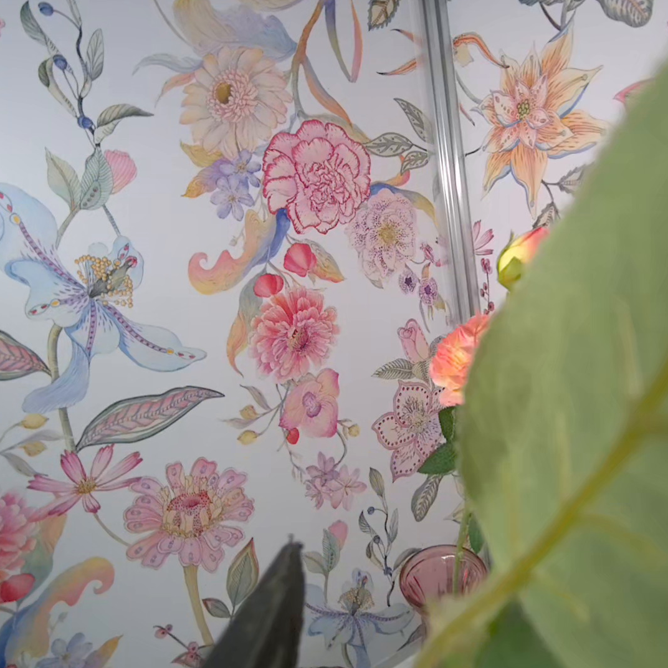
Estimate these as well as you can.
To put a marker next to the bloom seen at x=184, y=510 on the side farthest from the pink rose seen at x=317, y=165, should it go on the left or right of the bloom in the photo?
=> Left.
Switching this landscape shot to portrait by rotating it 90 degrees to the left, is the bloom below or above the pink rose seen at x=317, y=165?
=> Below.
